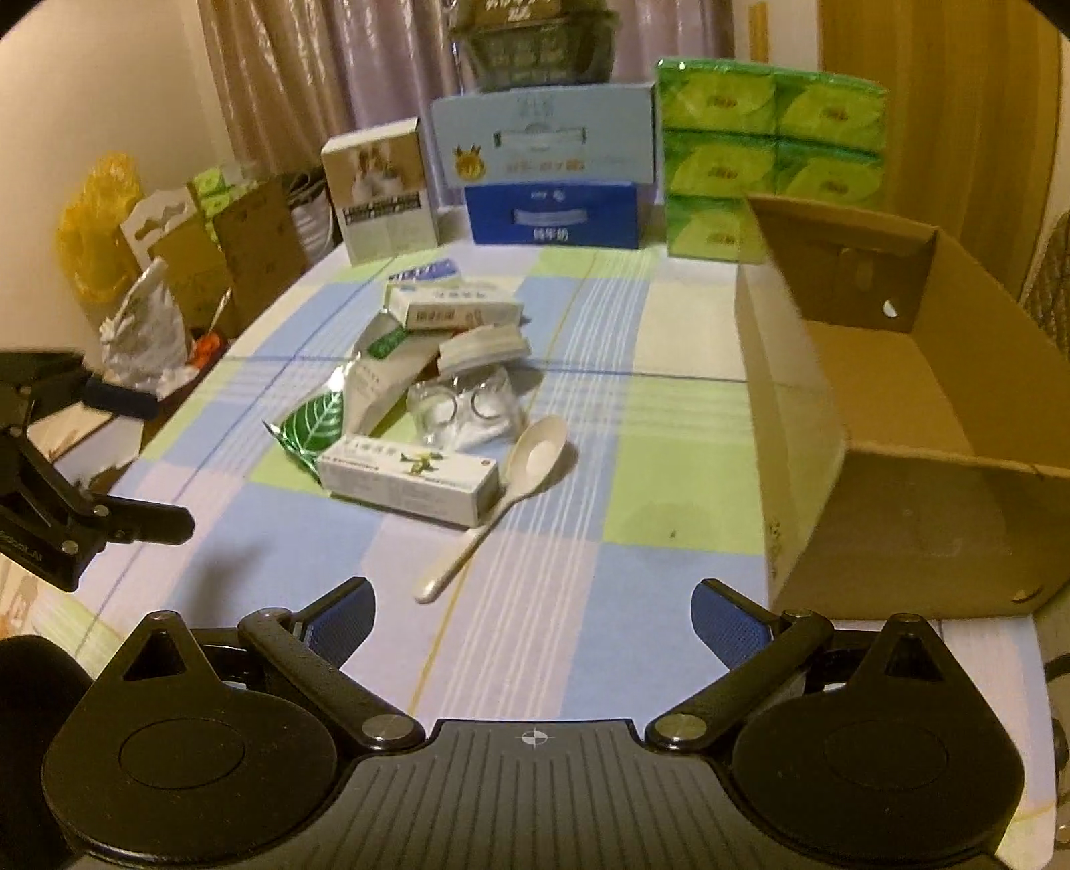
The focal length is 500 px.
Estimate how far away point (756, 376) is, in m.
0.34
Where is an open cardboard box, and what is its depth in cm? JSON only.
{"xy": [868, 415], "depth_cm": 34.1}
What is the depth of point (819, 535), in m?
0.19
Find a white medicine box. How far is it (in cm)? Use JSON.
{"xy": [408, 478], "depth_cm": 30.6}
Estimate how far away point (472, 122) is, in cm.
50.5
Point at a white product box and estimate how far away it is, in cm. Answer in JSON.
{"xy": [381, 194], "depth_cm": 57.8}
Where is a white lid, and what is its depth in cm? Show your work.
Location: (481, 347)
Opposite edges: (437, 364), (524, 336)
Span in the image = √((524 - 437)² + (364 - 336)²) = 91 px
Physical span ≈ 7.4 cm
Distance = focal length × physical span / span in the image = 500 × 7.4 / 91 = 40.7 cm
